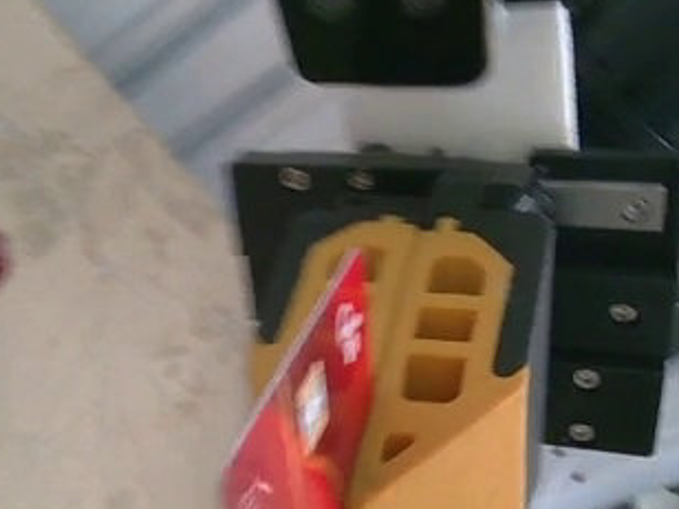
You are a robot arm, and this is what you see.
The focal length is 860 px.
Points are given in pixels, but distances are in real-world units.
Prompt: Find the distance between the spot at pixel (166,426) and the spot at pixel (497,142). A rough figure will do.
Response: 36 centimeters

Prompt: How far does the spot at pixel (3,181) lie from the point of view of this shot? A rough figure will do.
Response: 50 centimeters

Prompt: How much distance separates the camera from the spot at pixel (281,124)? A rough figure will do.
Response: 74 centimeters

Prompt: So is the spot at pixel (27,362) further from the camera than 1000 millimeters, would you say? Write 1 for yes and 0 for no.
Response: 0

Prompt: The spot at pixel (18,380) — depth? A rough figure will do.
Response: 43 centimeters

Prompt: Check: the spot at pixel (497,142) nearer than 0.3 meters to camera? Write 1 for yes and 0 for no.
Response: 1

